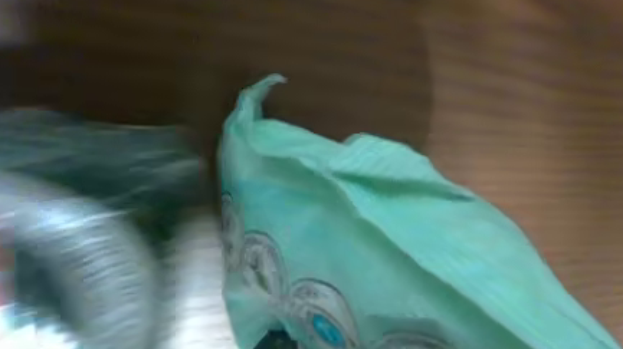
Q1. Tell me the distance from the viewpoint to the green packet at pixel (374, 257).
A1. 74 millimetres, roughly.

Q2. So how far away from us is the point at (528, 183) in this picture?
A2. Roughly 142 millimetres.

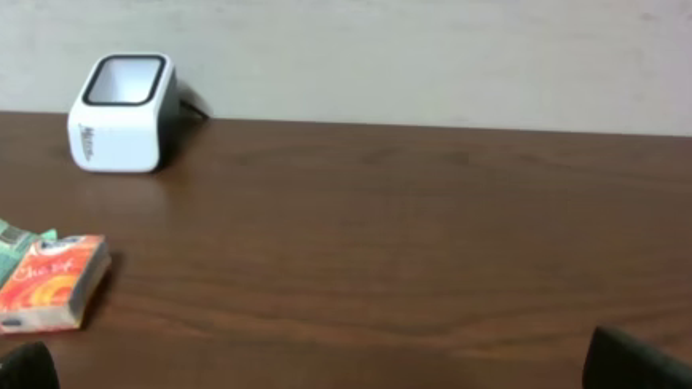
Q3. Tell me the distance from the viewpoint to the point at (90, 343).
A3. 309 millimetres, roughly.

Q4. So how far away from us is the scanner at pixel (125, 113) in this picture?
A4. Roughly 471 millimetres.

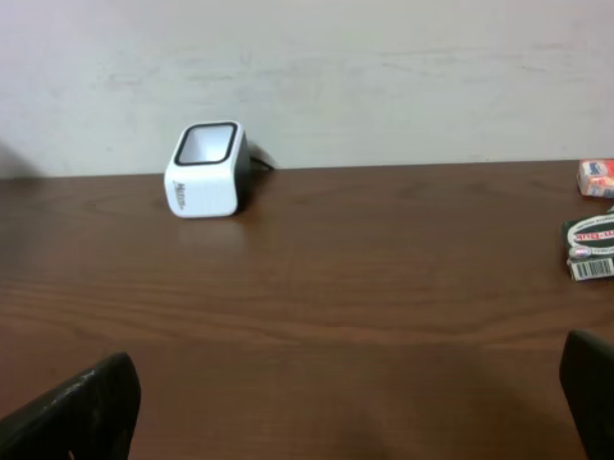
Q5. Tell me the distance from the viewpoint to the plain pale wall at pixel (470, 64).
A5. 517 millimetres, roughly.

Q6. So how far away from us is the white scanner at pixel (204, 169) in this picture?
A6. Roughly 508 millimetres.

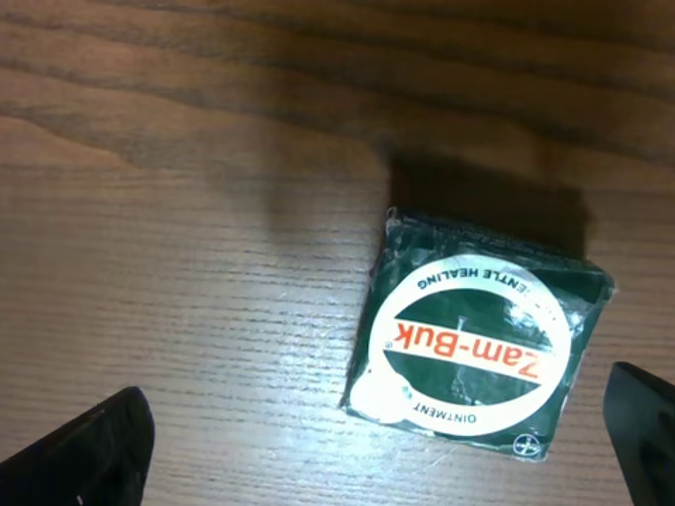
Q7. Tell me the distance from the viewpoint to the point at (138, 295).
A7. 161 millimetres, roughly.

Q8. So how far away from us is the Zam-Buk packet at pixel (483, 345) in this picture?
A8. Roughly 123 millimetres.

